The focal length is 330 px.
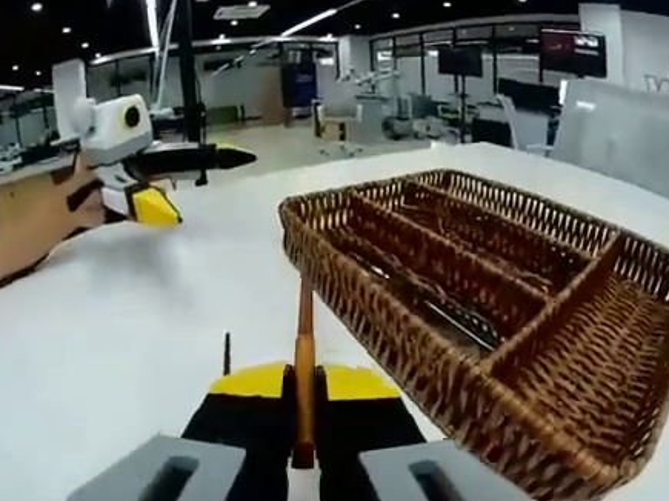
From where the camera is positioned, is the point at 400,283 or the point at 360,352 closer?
the point at 360,352

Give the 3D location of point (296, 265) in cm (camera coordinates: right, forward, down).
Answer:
(-3.6, 30.6, 1.4)

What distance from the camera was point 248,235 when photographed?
14.87 inches

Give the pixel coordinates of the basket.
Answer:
[652,263]

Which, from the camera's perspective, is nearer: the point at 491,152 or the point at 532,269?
the point at 532,269

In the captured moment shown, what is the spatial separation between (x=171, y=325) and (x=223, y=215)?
9.12 inches

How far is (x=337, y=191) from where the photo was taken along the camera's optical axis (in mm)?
351

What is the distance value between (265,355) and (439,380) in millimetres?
118

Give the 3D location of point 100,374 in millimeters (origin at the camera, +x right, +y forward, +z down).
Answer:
(-162, 176, 95)

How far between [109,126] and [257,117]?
18.277 feet

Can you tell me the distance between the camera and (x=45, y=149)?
145.9cm

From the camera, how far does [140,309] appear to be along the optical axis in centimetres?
24.6

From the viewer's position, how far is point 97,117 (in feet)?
0.791

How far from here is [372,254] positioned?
31.3 centimetres

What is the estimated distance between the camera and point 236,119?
16.802ft

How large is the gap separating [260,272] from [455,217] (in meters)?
0.210

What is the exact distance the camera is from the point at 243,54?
478.6 cm

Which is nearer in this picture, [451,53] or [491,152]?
[491,152]
